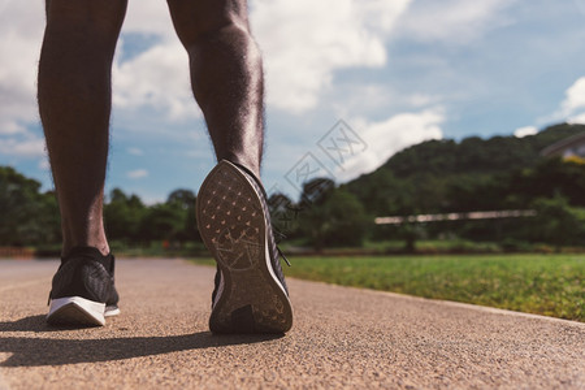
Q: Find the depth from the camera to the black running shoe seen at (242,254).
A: approximately 40in
